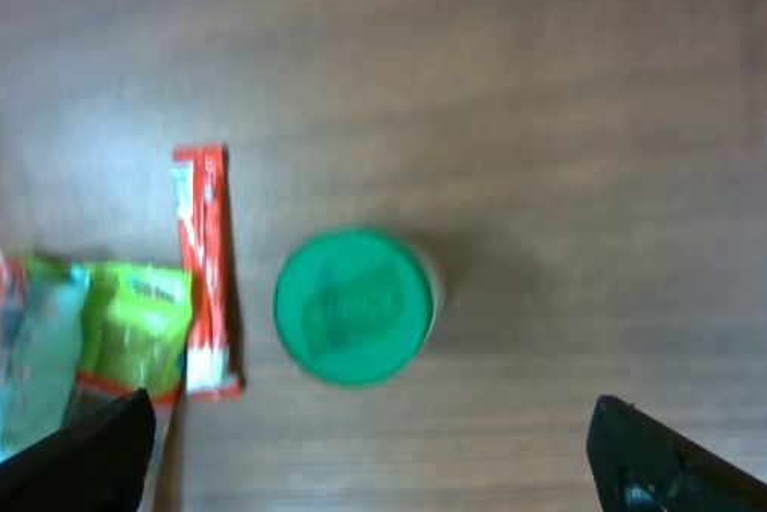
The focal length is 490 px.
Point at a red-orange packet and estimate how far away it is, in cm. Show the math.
Pixel: (211, 380)
Endpoints: (194, 146), (213, 399)
Apparent span = √((213 − 194)² + (399 − 146)²) = 254 px
Actual span ≈ 15.8 cm
Depth = focal length × actual span / apparent span = 490 × 15.8 / 254 = 30.5 cm
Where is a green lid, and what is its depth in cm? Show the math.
Pixel: (353, 293)
Endpoints: (275, 307), (433, 307)
Apparent span = 433 − 275 = 158 px
Actual span ≈ 6.5 cm
Depth = focal length × actual span / apparent span = 490 × 6.5 / 158 = 20.2 cm
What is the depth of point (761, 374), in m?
0.239
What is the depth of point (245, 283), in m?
0.302
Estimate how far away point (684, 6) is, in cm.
24.8
